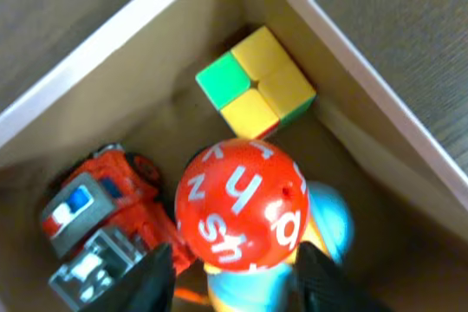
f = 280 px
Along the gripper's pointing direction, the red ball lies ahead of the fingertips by 0.02 metres.
